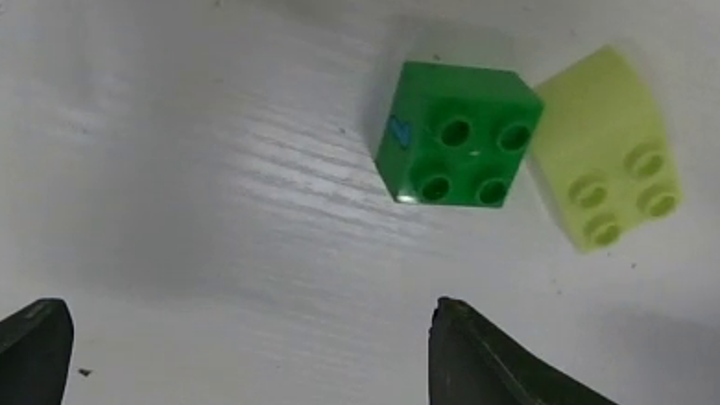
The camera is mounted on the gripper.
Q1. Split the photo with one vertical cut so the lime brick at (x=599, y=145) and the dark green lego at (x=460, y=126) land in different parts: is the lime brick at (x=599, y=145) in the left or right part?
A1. Right.

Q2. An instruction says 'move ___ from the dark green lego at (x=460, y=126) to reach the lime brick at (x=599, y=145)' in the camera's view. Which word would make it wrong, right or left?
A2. Left.

